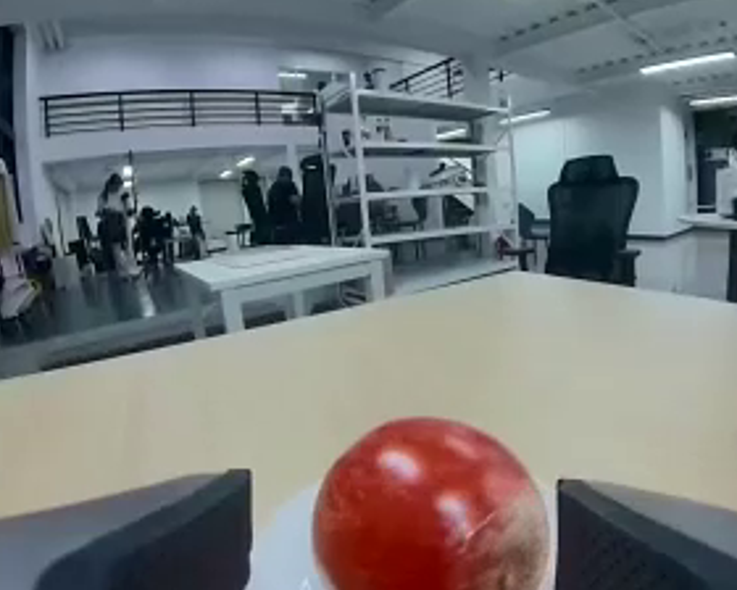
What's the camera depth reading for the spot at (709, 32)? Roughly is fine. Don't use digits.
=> Three hundred nineteen centimetres.
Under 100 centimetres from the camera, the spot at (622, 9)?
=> No.
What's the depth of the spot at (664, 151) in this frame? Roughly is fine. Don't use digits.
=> Four hundred twenty-five centimetres.
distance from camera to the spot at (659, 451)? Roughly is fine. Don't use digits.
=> Twenty centimetres.
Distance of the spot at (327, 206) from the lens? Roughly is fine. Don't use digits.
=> Three hundred sixty-nine centimetres.
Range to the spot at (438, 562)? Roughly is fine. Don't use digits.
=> Nine centimetres.
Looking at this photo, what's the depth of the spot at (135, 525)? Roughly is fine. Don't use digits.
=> Seven centimetres.
